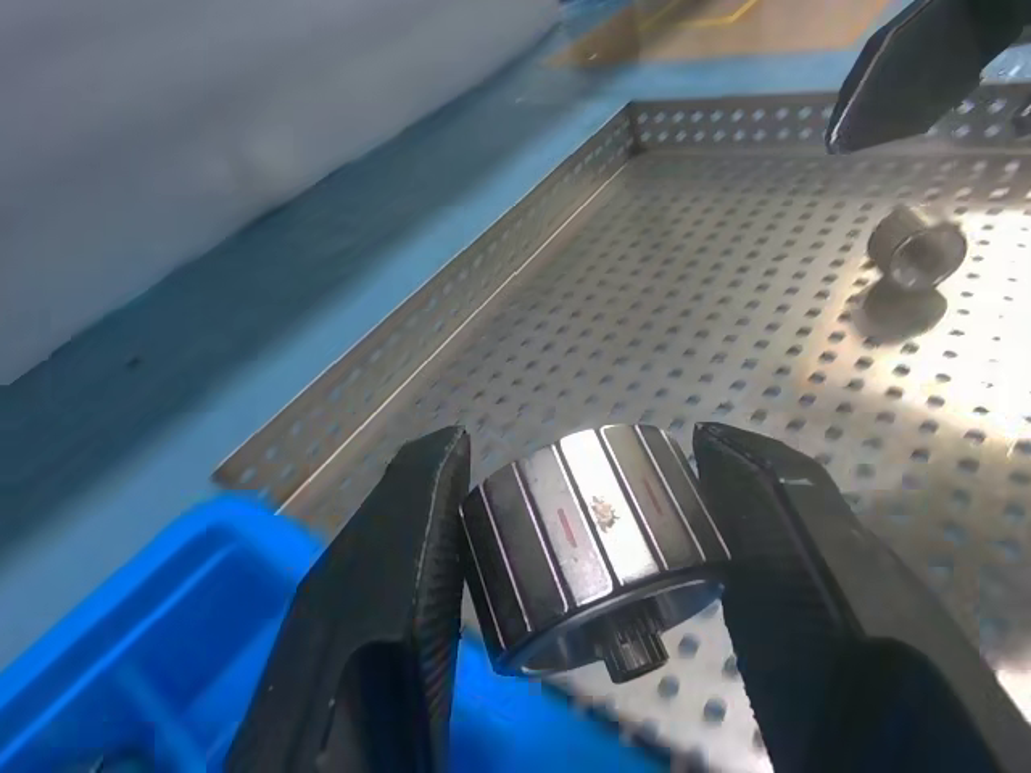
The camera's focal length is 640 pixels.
Input: What's the actual width across the ribbed silver metal roller near [596, 548]? In millimeters, please. Leave out the unit.
Output: 35
Input: Distance between the ribbed silver metal roller near [596, 548] and the shared steel tray near [682, 281] please
In millimeters, please. Leave out the unit.
Output: 295
Input: Depth to the ribbed silver metal roller near [596, 548], please. In millimeters, please. Leave out the unit.
Output: 82
